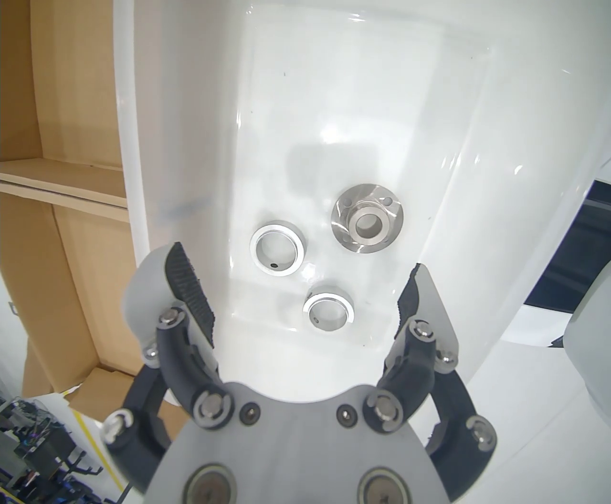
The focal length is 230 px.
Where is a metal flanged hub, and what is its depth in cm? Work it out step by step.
Location: (368, 214)
Edges: (331, 218), (403, 218)
Size in the image = 403 - 331 = 72 px
Real size ≈ 5.5 cm
Distance from the camera = focal length × real size / size in the image = 230 × 5.5 / 72 = 17.6 cm
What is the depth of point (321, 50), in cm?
15.0
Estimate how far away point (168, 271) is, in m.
0.087
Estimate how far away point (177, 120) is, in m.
0.124
